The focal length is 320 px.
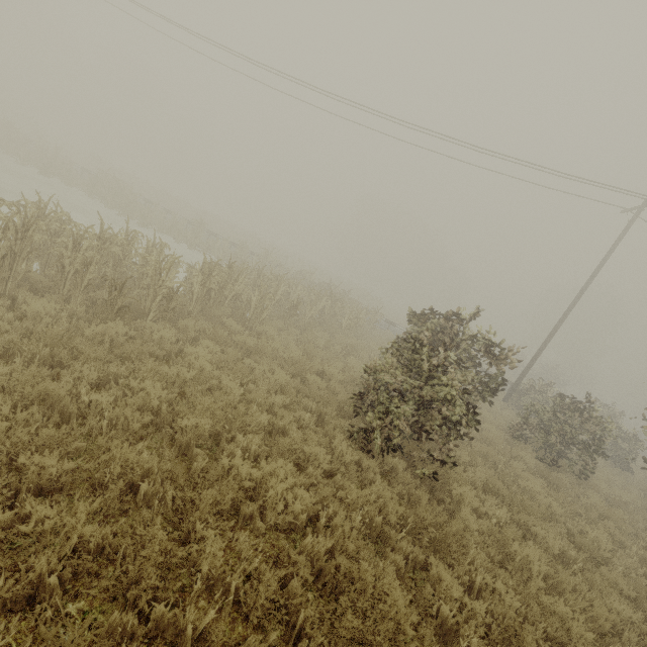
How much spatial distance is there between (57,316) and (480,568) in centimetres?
827

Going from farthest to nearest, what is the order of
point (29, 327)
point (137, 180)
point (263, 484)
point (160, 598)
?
point (137, 180), point (29, 327), point (263, 484), point (160, 598)

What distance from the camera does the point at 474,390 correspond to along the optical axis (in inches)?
365

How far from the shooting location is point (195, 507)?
11.7 feet

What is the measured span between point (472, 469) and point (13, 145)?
33140 mm

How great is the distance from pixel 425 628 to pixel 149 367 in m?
5.19

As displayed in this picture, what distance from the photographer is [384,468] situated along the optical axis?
6.41m

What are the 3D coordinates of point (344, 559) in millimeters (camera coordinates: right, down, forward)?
(249, 2839, 3891)

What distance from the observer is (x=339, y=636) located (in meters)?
3.06

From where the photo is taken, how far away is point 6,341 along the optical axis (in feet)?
16.1

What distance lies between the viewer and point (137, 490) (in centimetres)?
388

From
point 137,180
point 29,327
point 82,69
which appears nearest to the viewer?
point 29,327

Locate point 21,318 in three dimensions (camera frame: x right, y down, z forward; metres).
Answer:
(-5.57, -0.08, 5.97)

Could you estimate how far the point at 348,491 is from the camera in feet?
16.6

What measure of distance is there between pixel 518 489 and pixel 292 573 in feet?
23.4

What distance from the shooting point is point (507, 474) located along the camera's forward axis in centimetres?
898

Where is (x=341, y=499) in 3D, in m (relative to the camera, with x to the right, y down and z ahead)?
(0.28, 2.83, 5.20)

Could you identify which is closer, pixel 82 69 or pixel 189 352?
pixel 189 352

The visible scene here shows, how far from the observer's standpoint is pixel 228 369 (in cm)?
746

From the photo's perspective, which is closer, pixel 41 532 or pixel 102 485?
pixel 41 532

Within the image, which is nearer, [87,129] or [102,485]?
[102,485]
